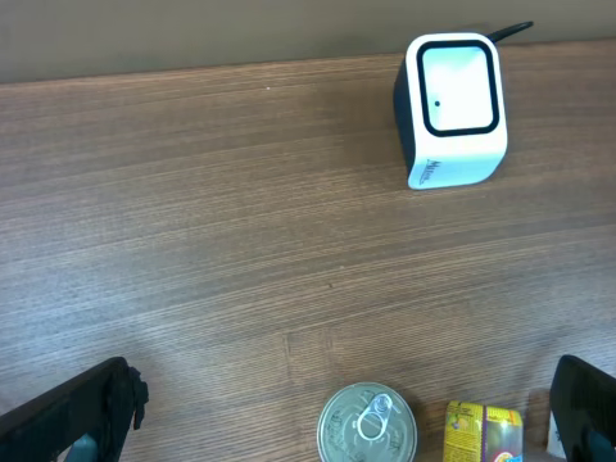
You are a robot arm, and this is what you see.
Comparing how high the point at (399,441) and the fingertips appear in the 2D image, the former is lower.
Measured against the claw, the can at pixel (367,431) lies right.
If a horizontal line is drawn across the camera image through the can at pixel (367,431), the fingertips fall above it.
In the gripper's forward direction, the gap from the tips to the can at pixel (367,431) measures 14.3 centimeters.
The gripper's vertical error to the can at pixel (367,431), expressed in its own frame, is 19.9 centimeters down.
